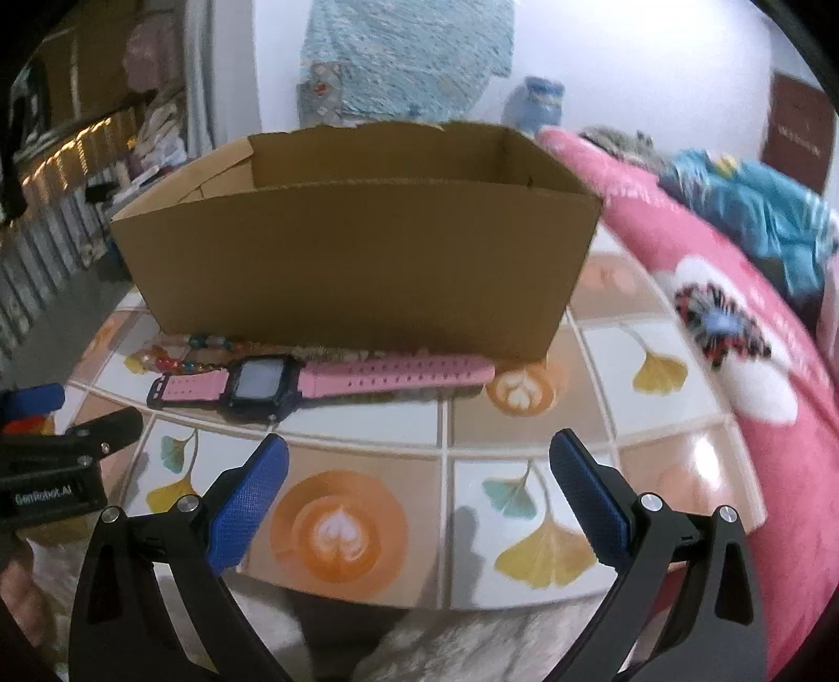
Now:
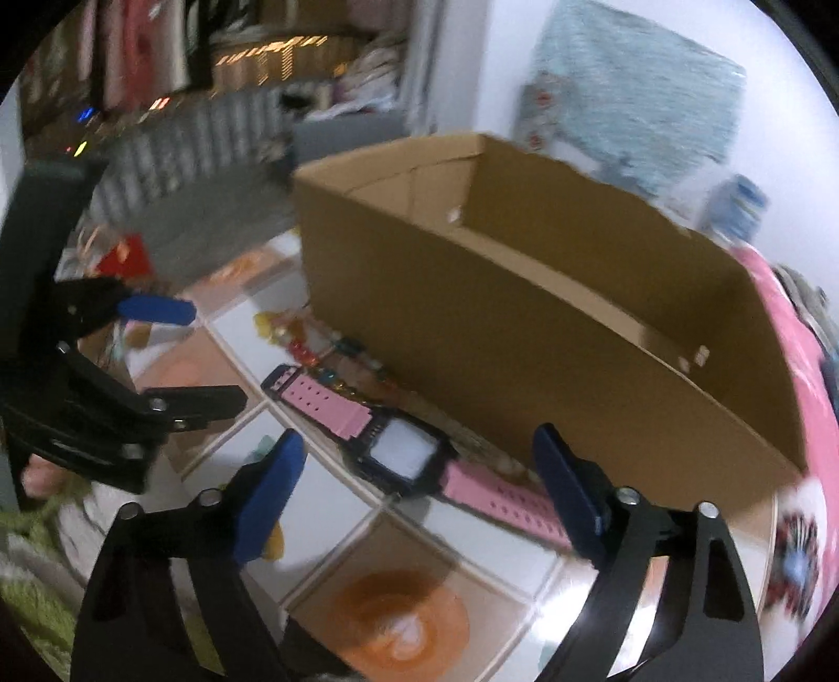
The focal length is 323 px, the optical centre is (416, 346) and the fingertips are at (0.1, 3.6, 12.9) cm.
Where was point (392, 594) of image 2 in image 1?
[311, 503]
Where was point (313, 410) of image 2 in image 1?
[188, 394]
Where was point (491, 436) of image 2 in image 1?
[332, 342]
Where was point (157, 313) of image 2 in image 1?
[49, 400]
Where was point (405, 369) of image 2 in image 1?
[247, 331]
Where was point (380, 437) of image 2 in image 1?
[239, 380]
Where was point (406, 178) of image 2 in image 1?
[196, 193]
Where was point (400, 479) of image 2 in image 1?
[264, 400]
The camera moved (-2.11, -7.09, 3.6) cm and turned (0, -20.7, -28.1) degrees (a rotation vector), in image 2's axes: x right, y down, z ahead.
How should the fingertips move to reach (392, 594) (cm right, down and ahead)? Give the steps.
Same point in image 1: (311, 503)
Lens distortion: too large to triangulate
Depth ~ 13.5 cm
Right of the camera ~ -1.3 cm
Down from the camera ~ 13.3 cm
Offset = (right, down, depth) - fingertips = (-1.3, 13.3, 13.5) - (0.1, 3.6, 12.9) = (-1.4, 9.7, 0.6) cm
Between the fingers? no
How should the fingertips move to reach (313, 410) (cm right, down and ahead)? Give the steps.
Same point in image 1: (188, 394)
Lens distortion: too large to triangulate
Depth ~ 19.8 cm
Right of the camera ~ -6.6 cm
Down from the camera ~ 4.1 cm
Offset = (right, down, depth) - fingertips = (-6.6, 4.1, 19.8) - (0.1, 3.6, 12.9) = (-6.7, 0.5, 6.9) cm
Between the fingers? no
